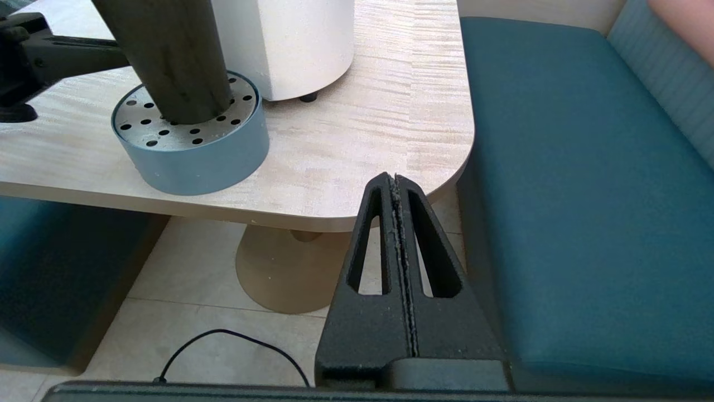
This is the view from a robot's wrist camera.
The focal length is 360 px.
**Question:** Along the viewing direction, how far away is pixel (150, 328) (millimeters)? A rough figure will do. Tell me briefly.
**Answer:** The depth of pixel (150, 328) is 948 millimetres.

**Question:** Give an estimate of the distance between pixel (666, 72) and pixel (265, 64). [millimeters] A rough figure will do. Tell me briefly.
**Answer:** The Euclidean distance from pixel (666, 72) to pixel (265, 64) measures 1054 millimetres.

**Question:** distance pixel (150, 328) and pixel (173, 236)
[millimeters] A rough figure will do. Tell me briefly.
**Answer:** The direct distance between pixel (150, 328) and pixel (173, 236) works out to 295 millimetres.

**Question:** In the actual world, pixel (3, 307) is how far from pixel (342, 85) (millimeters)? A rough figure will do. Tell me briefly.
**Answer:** The 3D distance between pixel (3, 307) and pixel (342, 85) comes to 725 millimetres.

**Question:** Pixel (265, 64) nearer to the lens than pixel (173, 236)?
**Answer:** yes

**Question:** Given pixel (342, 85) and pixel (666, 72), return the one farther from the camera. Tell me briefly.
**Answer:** In this photo, of pixel (342, 85) and pixel (666, 72), the more distant one is pixel (666, 72).

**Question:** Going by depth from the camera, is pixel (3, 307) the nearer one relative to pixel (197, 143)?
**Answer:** no

